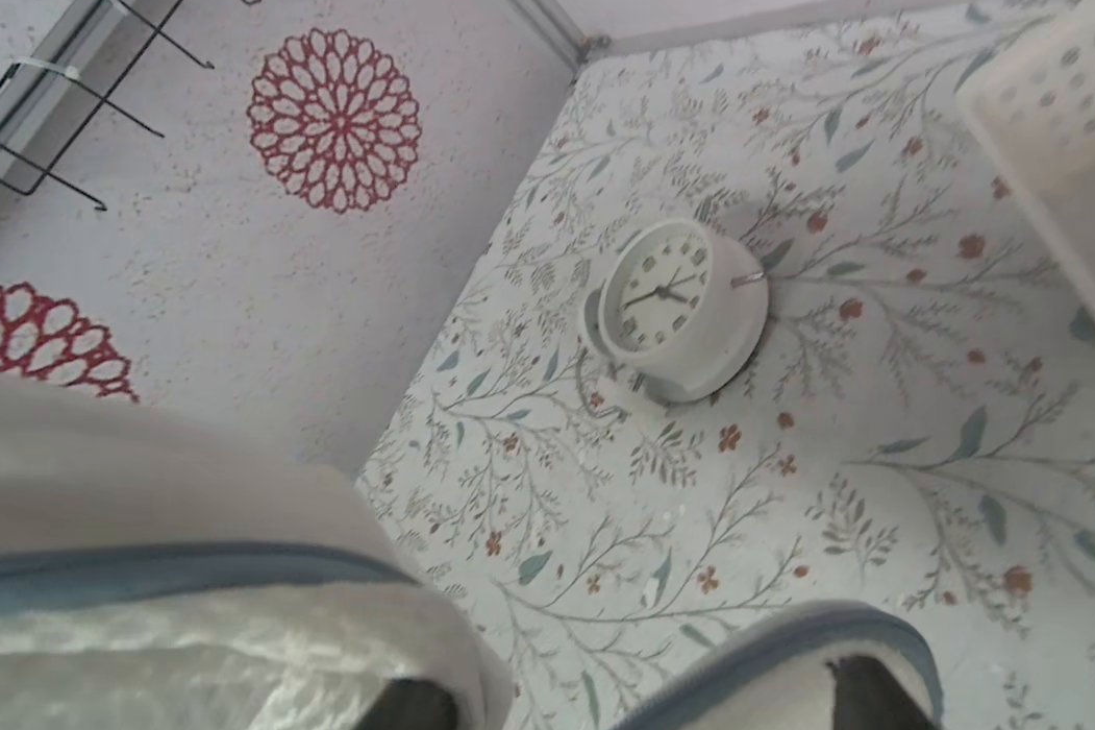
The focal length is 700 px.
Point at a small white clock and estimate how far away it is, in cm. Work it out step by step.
Position in the image: (674, 307)
Edges: (630, 368), (739, 242)
Apparent size = sqrt((739 - 630)**2 + (368 - 242)**2) = 167 px
Actual size ~ 10.5 cm
Depth = focal length * actual size / apparent size = 700 * 10.5 / 167 = 44.0 cm
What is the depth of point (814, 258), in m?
0.467
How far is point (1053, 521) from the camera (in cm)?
31.1
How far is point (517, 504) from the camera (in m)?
0.535
